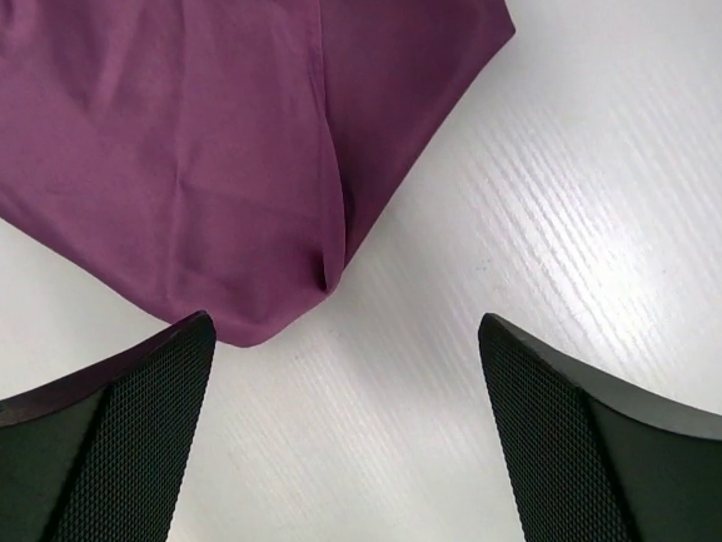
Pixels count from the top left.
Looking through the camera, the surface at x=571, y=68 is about 19.8cm away.
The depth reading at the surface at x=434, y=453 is 23.2cm.
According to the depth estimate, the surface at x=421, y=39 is 19.2cm from the camera.
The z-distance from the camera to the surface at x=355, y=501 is 24.1cm.
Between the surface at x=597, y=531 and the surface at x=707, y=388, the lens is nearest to the surface at x=597, y=531.
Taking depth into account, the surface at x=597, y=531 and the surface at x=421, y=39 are 17.6cm apart.
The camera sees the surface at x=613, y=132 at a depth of 20.0cm.
